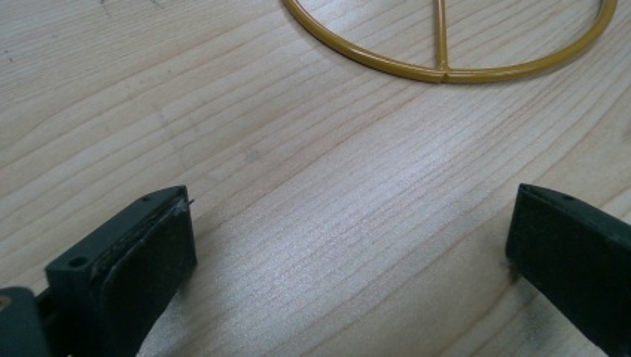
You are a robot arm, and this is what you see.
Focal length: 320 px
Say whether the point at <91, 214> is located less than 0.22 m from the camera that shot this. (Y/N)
Y
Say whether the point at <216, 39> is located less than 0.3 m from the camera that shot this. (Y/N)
Y
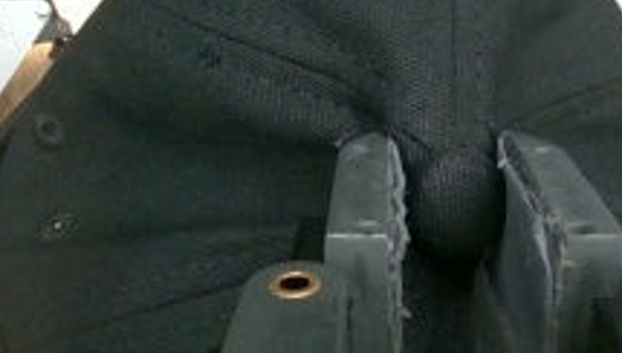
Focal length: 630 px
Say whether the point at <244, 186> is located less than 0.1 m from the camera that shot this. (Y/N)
N
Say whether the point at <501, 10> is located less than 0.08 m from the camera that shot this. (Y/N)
N
